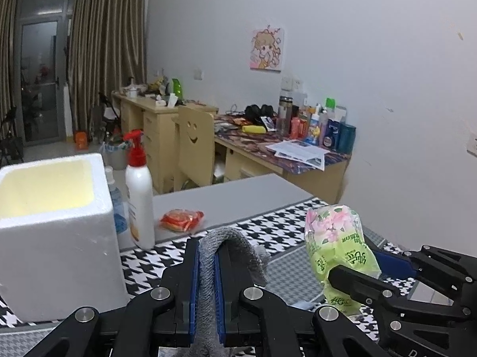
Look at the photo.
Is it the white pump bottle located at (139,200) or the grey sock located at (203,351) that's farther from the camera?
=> For the white pump bottle located at (139,200) versus the grey sock located at (203,351), the deeper object is the white pump bottle.
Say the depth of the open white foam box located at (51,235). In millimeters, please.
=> The open white foam box located at (51,235) appears at a camera distance of 202mm.
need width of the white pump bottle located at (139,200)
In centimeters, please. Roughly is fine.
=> Edge to edge, the white pump bottle located at (139,200) spans 4cm.
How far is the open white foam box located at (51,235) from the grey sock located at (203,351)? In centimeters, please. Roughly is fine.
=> Straight-line distance, the open white foam box located at (51,235) to the grey sock located at (203,351): 18cm.
